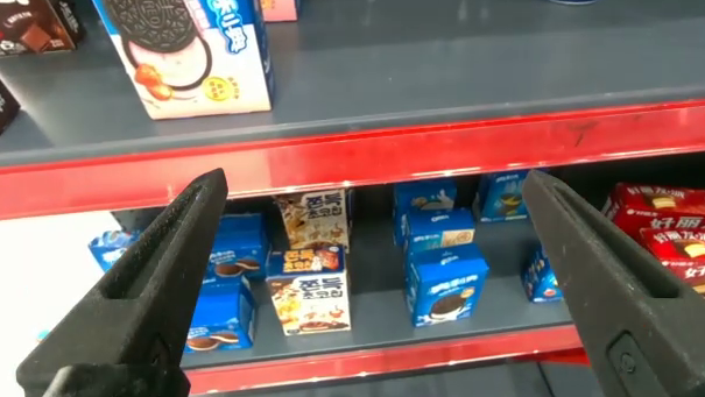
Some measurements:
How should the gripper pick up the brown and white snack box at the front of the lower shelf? Grip it gently by its left and right sides so the cardboard isn't crushed, then draw it straight out without knocking the boxes beside it.
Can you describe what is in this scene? Two dark grey shelves with red front edges hold packaged snacks, many of them in blue boxes. Red packages sit at the right of the lower shelf, and a large box with a cookie picture stands on the upper one. Two dark gripper fingers reach in from the bottom of the view.
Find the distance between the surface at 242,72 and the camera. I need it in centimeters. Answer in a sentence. The surface at 242,72 sits 22.8cm from the camera.
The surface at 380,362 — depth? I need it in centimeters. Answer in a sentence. The range from the camera to the surface at 380,362 is 57.0cm.
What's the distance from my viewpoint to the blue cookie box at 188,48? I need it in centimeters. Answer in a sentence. The camera sees the blue cookie box at 188,48 at a depth of 21.5cm.
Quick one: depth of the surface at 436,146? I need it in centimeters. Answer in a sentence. From the viewpoint of this photo, the surface at 436,146 is 23.1cm away.
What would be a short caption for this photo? Robot gripper facing shelves of boxed snacks
